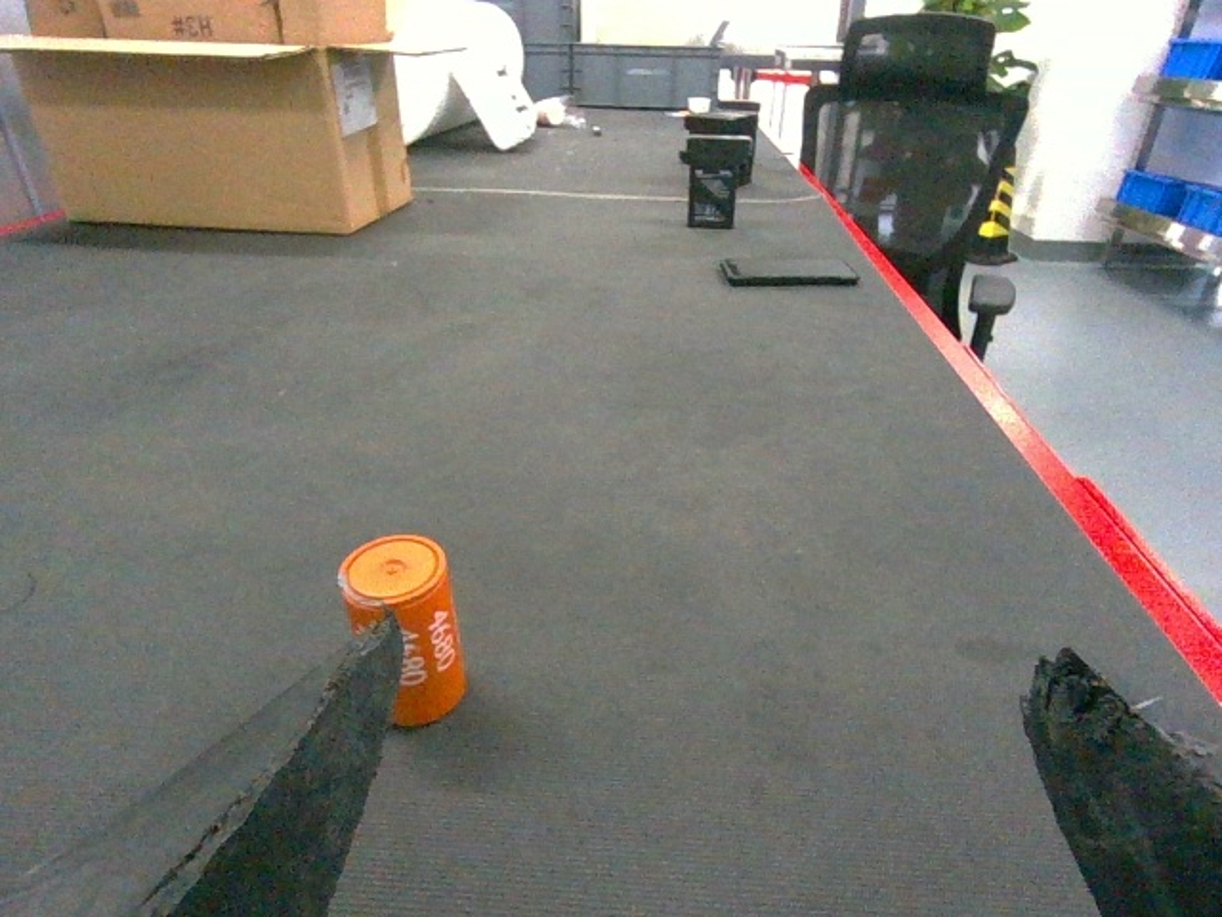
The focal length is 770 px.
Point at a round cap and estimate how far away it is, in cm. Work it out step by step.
Location: (396, 568)
Edges: (340, 570), (443, 570)
Apparent size = 443 - 340 = 103 px
Physical size ≈ 4.5 cm
Distance from the camera = focal length · physical size / apparent size = 770 · 4.5 / 103 = 33.6 cm
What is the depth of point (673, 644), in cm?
41.3
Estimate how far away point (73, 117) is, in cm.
108.9
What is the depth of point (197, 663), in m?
0.39
